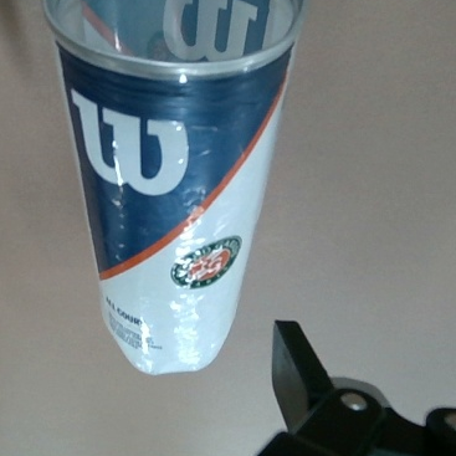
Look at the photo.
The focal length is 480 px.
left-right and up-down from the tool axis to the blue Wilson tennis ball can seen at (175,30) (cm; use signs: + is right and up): (1.5, 10.8)
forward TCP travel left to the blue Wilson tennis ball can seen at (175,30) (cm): 1.0
